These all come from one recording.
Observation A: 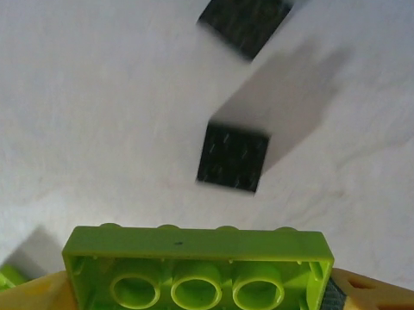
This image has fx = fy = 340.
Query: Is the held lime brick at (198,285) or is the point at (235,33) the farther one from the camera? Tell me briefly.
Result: Probably the point at (235,33).
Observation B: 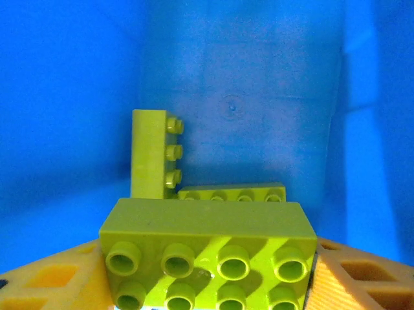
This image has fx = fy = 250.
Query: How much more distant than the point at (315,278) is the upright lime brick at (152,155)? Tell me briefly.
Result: 6.6 centimeters farther.
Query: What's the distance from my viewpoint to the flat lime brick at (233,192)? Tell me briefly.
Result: It's about 14.9 centimeters away.
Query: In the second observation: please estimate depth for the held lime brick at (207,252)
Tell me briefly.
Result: That's 7.5 centimeters.
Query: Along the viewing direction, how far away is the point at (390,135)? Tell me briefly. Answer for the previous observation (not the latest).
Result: Somewhere near 18.4 centimeters.
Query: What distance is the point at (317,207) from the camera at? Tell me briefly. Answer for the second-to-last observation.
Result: 19.4 centimeters from the camera.
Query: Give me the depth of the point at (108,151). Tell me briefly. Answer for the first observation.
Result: Approximately 18.9 centimeters.
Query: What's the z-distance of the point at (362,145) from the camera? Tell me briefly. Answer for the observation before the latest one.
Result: I'd estimate 18.5 centimeters.
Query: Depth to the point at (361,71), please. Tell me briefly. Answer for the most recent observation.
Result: It's 13.6 centimeters away.
